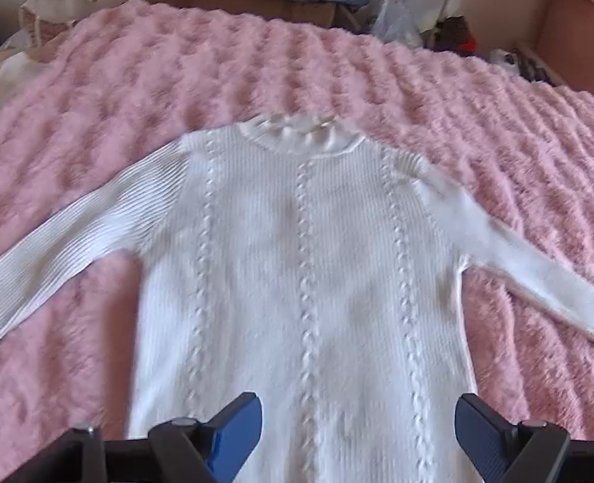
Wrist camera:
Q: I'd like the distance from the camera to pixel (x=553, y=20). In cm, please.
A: ~150.3 centimeters
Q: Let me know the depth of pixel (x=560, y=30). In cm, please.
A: ~147.1 centimeters
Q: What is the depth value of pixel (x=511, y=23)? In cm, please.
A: ~154.6 centimeters
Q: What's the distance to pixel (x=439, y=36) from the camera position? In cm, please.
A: ~161.5 centimeters
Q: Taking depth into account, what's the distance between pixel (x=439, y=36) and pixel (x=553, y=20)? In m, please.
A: ~0.508 meters
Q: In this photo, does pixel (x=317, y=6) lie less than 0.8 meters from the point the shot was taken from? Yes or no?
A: no
